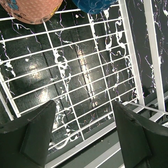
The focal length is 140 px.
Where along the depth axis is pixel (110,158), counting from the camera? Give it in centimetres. 36.7
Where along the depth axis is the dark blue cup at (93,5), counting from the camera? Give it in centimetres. 21.9
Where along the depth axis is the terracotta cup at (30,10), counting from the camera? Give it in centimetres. 15.9
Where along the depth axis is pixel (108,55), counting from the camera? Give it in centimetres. 33.3
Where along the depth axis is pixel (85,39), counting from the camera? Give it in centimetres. 29.1
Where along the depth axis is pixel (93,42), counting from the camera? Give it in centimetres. 31.0
